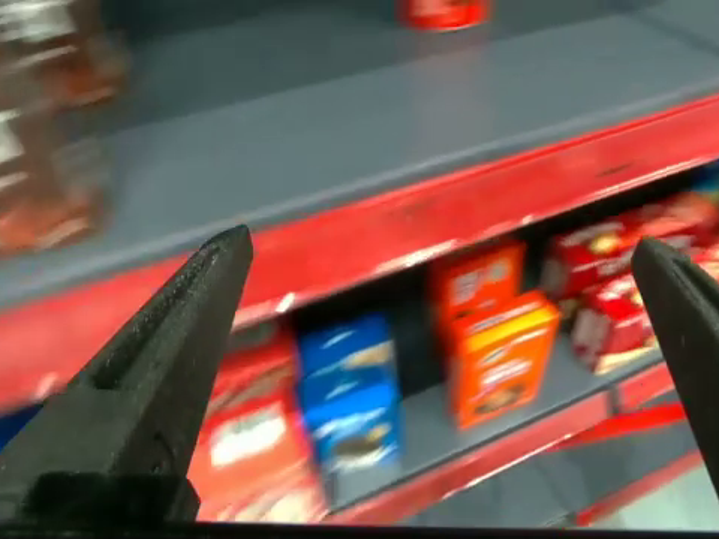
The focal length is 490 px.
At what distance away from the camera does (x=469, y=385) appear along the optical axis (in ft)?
1.738

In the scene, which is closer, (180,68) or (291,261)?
(291,261)

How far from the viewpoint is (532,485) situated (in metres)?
0.896

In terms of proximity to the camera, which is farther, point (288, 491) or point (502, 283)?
point (502, 283)

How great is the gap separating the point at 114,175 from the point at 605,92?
0.298 metres

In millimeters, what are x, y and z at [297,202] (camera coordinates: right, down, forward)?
(-31, -33, 257)

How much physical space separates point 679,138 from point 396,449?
16.88 inches

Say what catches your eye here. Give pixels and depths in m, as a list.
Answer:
- blue box [351,404]: 0.499 m

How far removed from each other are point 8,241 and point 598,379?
613 mm

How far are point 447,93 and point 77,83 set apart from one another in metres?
0.237

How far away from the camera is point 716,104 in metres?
0.293

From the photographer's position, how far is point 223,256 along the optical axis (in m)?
0.114

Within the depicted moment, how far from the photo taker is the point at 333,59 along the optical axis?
380mm

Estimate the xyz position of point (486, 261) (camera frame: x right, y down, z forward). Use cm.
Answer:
(14.3, -0.9, 55.7)

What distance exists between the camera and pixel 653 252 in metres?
0.112

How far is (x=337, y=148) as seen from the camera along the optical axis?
29.1cm

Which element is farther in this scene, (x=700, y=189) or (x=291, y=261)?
(x=700, y=189)

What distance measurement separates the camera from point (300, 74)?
367mm
